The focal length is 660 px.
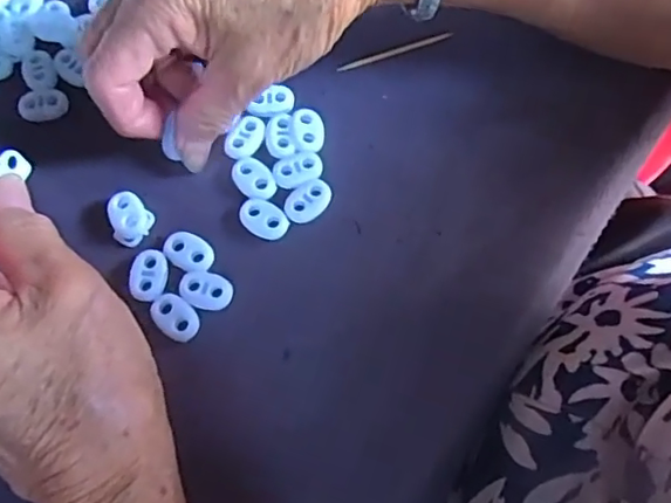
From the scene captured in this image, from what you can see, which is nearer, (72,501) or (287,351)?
(72,501)

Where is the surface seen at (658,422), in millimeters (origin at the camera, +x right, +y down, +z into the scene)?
(113, 60, 230)

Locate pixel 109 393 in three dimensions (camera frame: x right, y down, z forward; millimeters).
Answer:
(-68, 43, 196)

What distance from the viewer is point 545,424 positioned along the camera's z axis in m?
0.256

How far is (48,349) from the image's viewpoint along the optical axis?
0.632ft

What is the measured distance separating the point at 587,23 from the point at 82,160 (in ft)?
0.766

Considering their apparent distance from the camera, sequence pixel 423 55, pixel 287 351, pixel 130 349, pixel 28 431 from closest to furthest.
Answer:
pixel 28 431
pixel 130 349
pixel 287 351
pixel 423 55

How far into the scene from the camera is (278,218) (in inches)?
11.35

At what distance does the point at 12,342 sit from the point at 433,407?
6.54 inches

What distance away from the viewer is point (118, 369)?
0.661 feet

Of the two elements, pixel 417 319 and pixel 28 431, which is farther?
pixel 417 319

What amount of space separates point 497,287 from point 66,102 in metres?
0.216

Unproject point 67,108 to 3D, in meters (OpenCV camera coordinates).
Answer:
(-0.127, -0.068, 0.309)

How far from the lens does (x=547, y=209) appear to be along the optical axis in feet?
0.969

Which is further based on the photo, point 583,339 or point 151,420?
point 583,339

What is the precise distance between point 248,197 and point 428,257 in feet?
0.274

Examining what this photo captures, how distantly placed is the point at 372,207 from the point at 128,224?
0.351 feet

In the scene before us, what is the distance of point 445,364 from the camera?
277 mm

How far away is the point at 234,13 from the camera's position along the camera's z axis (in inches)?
9.63

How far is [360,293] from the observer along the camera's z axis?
280 millimetres

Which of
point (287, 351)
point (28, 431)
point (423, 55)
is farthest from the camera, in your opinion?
point (423, 55)

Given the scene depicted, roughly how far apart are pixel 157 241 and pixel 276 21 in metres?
0.107

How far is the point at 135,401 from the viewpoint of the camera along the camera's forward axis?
201 mm
